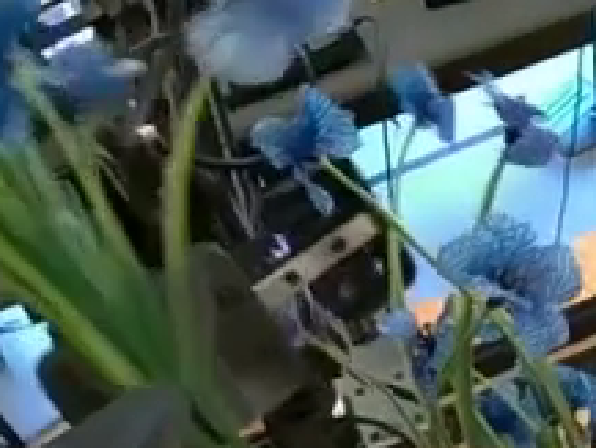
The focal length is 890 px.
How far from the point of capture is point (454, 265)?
0.227 meters

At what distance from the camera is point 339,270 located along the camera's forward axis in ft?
1.023

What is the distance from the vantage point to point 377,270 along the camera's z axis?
31.8 cm

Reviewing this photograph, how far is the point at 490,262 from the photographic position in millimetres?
223

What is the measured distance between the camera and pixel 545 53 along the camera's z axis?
36.29 inches

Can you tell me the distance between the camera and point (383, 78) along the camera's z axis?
89.5cm

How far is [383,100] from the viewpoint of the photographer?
90.2cm

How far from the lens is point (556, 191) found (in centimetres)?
251.4

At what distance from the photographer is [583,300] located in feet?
2.235
